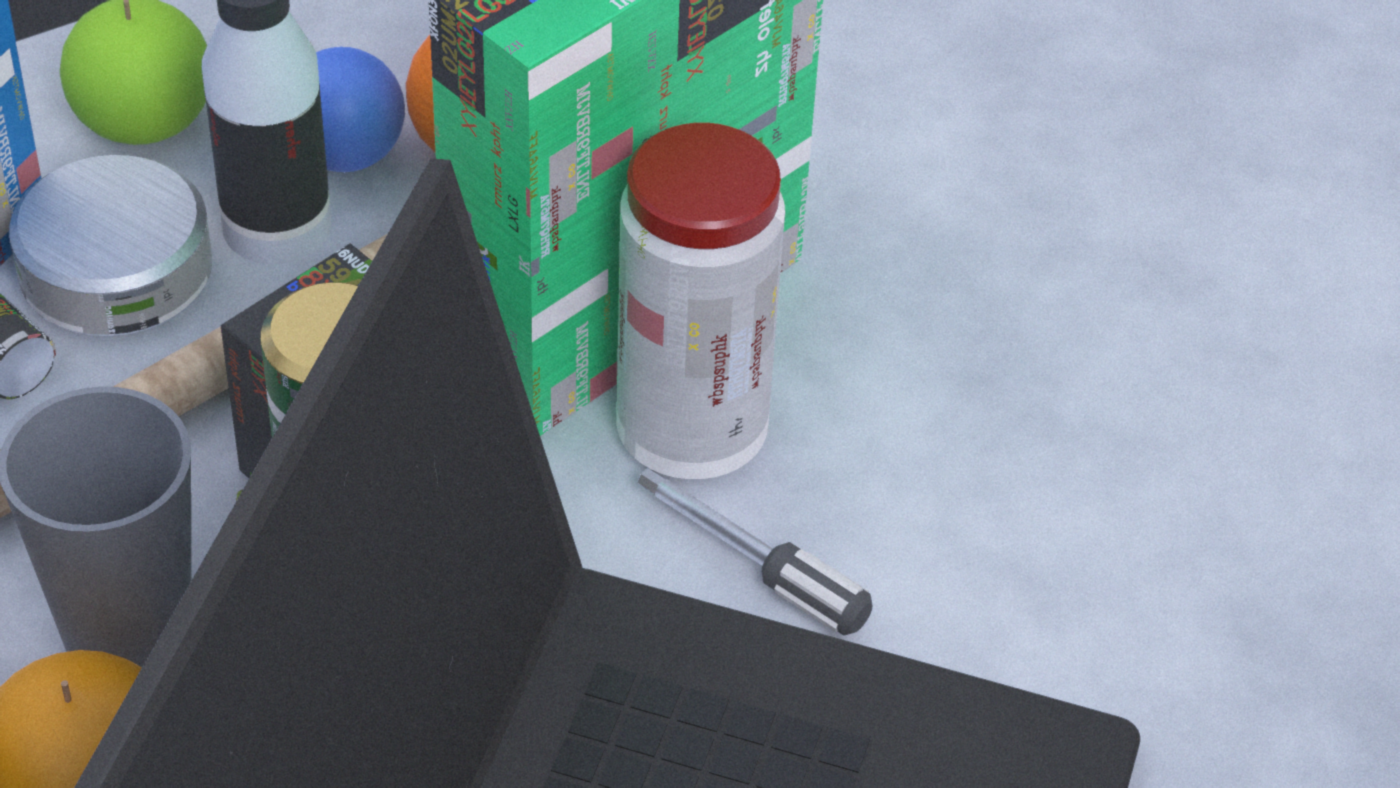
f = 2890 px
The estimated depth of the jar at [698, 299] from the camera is 1.1 m.
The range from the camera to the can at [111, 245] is 1.2 m.
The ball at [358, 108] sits 1.3 m from the camera.
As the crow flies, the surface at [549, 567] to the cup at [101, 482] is 0.2 m.
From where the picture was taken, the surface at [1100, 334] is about 1.3 m away.
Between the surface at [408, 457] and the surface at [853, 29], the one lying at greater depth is the surface at [853, 29].
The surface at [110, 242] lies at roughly 1.2 m from the camera.
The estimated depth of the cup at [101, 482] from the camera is 1.1 m.
